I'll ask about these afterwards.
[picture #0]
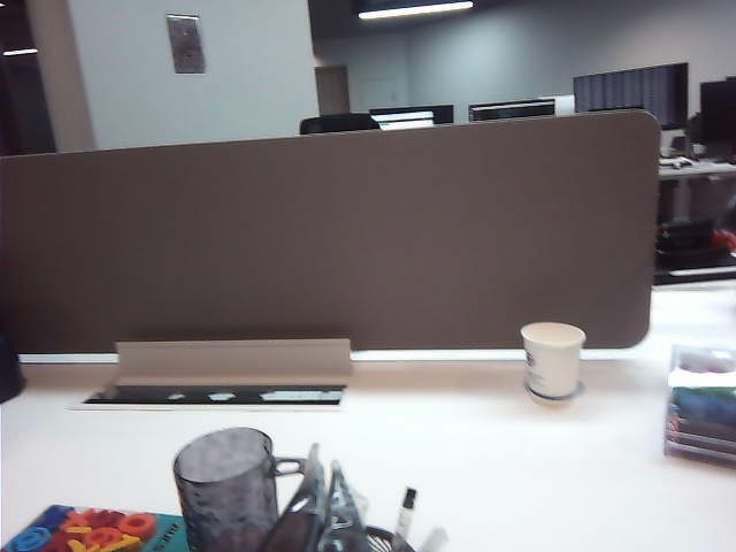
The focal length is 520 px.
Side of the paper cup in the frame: right.
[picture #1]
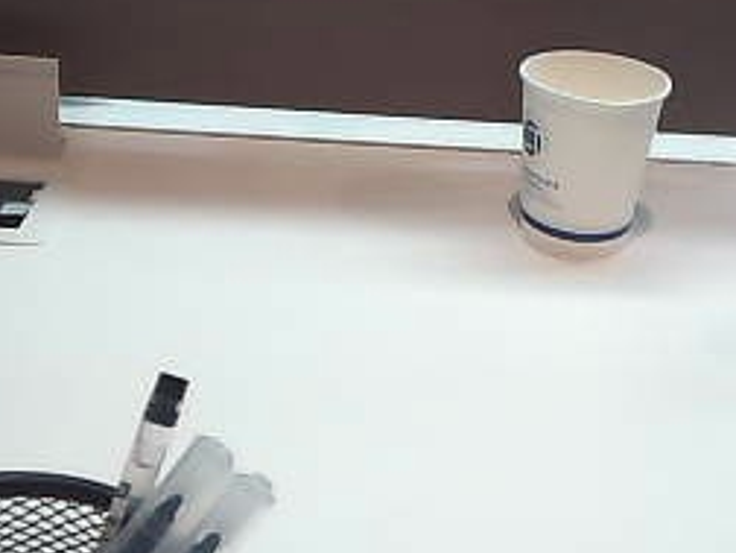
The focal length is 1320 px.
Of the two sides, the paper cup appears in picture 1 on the right.
